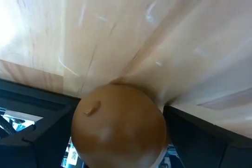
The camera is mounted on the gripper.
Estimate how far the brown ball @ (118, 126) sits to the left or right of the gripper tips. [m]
left: 0.003 metres
